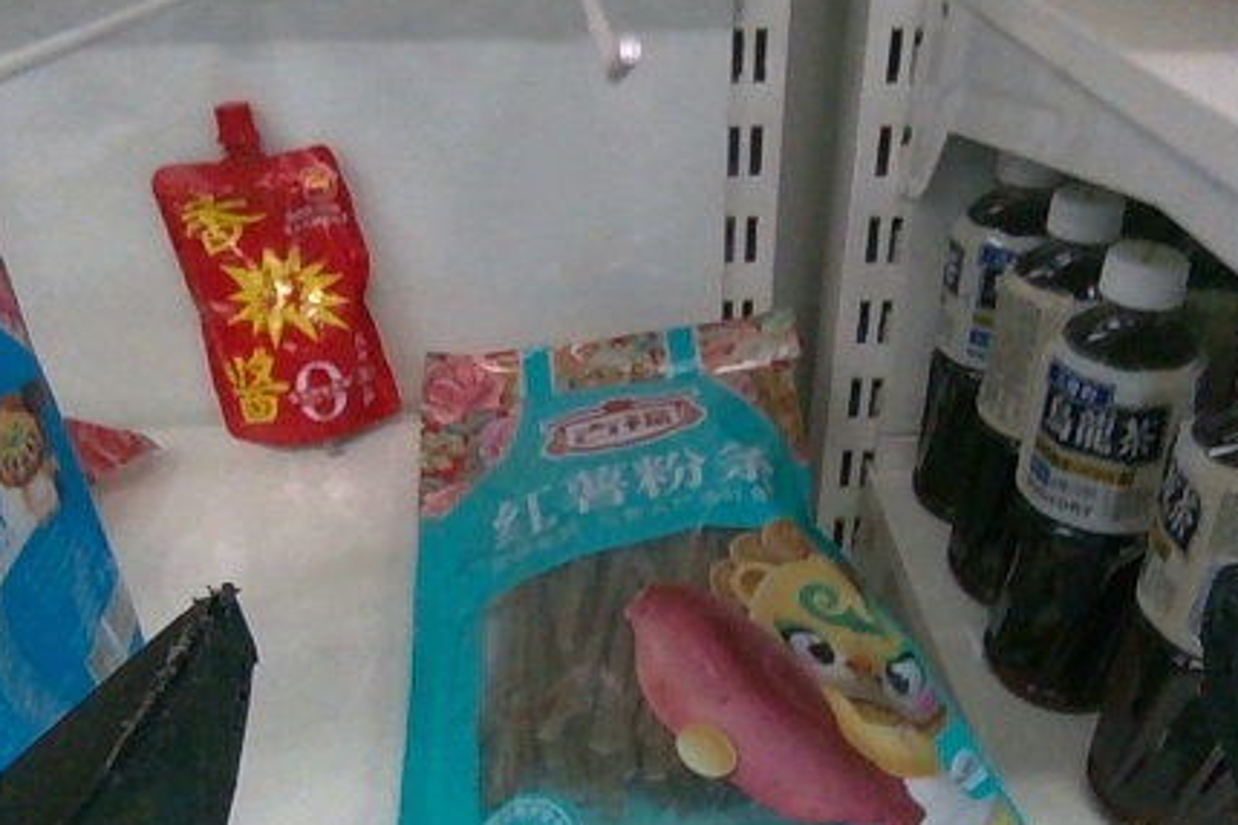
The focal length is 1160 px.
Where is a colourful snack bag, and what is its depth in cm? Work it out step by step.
Pixel: (264, 232)
Endpoints: (224, 104), (328, 441)
Size in the image = sqrt((328 - 224)^2 + (441 - 104)^2) = 353 px
True size ≈ 17.5 cm
Distance from the camera = focal length * true size / size in the image = 1160 * 17.5 / 353 = 57.5 cm
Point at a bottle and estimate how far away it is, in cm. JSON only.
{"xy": [1118, 382], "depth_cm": 43.5}
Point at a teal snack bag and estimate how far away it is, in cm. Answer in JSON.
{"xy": [699, 800], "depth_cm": 35.9}
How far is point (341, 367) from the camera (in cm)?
59.7
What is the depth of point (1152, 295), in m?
0.43
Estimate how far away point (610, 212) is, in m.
0.60
